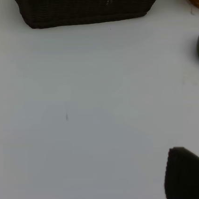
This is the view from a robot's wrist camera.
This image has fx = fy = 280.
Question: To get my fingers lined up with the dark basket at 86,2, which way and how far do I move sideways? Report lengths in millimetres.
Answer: 35 millimetres to the right

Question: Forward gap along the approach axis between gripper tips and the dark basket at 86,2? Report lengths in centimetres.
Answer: 40.6 centimetres

